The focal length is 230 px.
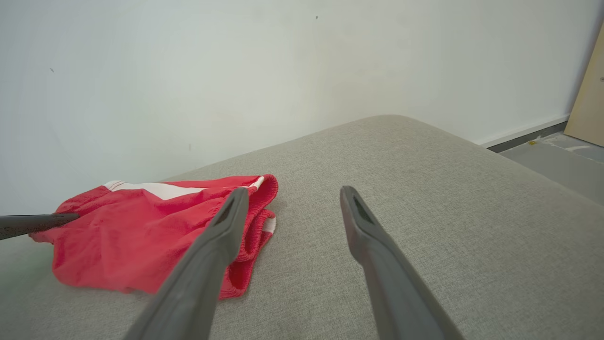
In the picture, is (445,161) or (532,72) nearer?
(445,161)

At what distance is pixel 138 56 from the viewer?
0.480m

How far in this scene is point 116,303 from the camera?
8.38 inches

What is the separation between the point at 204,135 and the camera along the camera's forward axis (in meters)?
0.584

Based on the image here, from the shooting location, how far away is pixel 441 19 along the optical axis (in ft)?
1.834

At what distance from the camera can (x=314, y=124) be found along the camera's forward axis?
0.627 m

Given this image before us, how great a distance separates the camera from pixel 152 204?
0.300 m

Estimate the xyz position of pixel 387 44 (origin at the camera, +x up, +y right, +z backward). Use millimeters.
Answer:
(357, 206, -566)

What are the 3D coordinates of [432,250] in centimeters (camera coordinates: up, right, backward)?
(-5.2, 11.0, -19.6)

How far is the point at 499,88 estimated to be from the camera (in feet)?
2.229

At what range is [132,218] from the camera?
0.283 m

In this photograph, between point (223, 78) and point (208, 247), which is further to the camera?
point (223, 78)

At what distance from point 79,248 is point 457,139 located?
52.4 cm

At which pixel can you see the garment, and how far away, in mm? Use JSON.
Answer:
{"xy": [141, 236], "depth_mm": 256}

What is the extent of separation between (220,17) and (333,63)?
269 mm

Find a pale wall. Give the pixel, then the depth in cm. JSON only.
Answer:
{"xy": [236, 71], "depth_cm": 53.1}

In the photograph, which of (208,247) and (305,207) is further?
(305,207)

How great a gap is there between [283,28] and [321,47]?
9.6cm

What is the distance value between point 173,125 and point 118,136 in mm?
132
